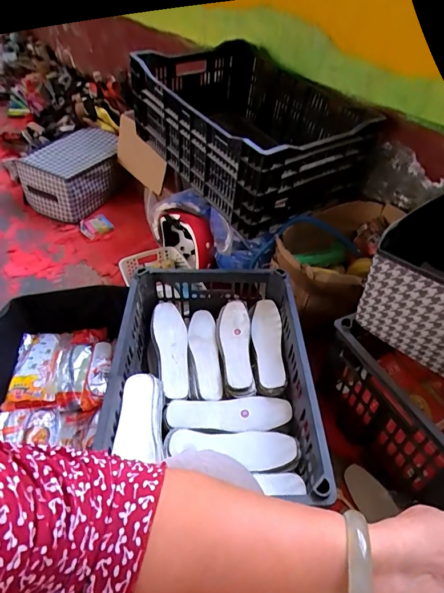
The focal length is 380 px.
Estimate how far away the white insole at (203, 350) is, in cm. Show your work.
Edges: (199, 310), (210, 400)
True size ≈ 19.6 cm
Size in pixels = √((210 − 199)² + (400 − 310)²) = 91 px
Depth = focal length × true size ÷ size in pixels = 380 × 19.6 ÷ 91 = 81.8 cm
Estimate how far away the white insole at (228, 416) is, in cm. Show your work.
Edges: (164, 417), (293, 413)
True size ≈ 24.2 cm
Size in pixels = √((293 − 164)² + (417 − 413)²) = 129 px
Depth = focal length × true size ÷ size in pixels = 380 × 24.2 ÷ 129 = 71.3 cm
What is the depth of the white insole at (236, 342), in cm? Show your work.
Edges: (231, 301), (239, 397)
True size ≈ 20.4 cm
Size in pixels = √((239 − 231)² + (397 − 301)²) = 96 px
Depth = focal length × true size ÷ size in pixels = 380 × 20.4 ÷ 96 = 80.7 cm
